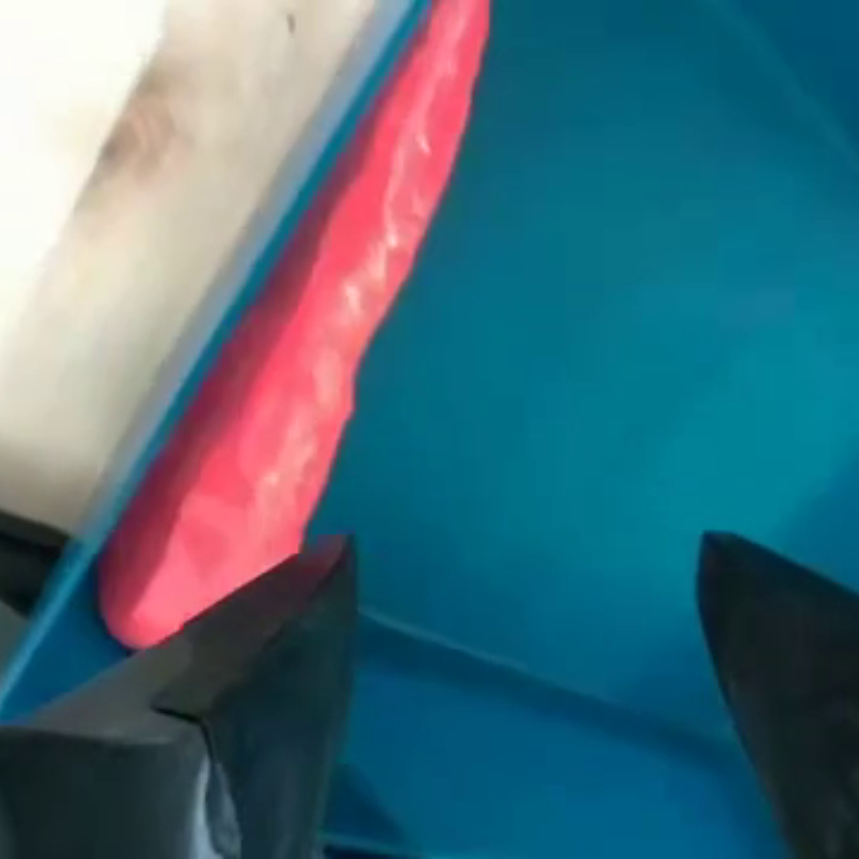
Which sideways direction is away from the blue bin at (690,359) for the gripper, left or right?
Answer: left
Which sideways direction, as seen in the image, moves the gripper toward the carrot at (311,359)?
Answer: left
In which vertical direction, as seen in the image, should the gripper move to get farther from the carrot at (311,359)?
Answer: down
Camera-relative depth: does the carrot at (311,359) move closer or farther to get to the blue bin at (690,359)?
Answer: farther
